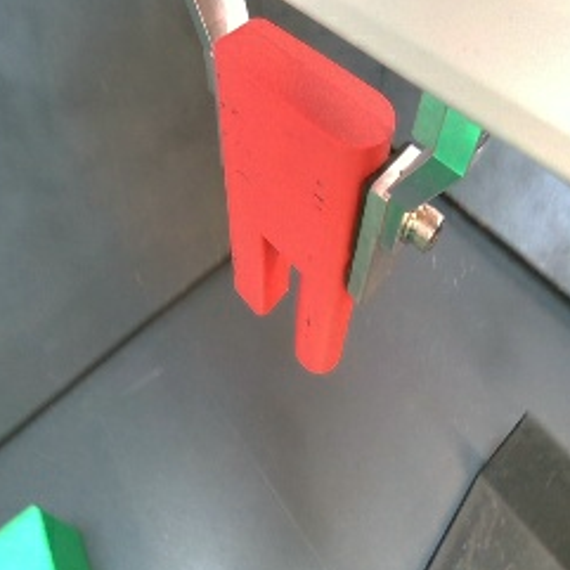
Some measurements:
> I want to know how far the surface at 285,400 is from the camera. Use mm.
256mm.
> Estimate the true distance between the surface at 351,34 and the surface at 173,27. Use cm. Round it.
23cm.
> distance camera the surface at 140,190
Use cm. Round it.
26cm.
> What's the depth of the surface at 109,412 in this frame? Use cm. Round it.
24cm.
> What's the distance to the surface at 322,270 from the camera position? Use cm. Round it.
14cm.
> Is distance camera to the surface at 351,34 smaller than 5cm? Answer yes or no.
No.
